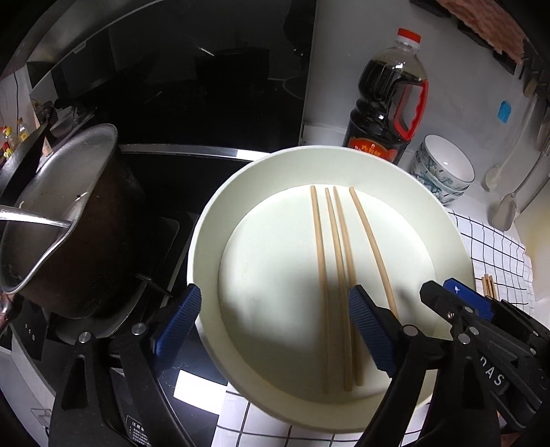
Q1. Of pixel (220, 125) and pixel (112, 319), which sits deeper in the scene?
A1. pixel (220, 125)

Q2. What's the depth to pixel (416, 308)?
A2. 19.0 centimeters

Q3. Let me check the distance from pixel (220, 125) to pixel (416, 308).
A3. 38.3 centimeters

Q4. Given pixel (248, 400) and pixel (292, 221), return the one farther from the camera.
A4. pixel (292, 221)

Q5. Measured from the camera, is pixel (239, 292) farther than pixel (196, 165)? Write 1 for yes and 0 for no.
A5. 0

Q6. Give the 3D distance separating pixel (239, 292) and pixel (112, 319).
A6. 13.7 centimeters

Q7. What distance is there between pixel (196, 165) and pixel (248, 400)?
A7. 34.0 centimeters

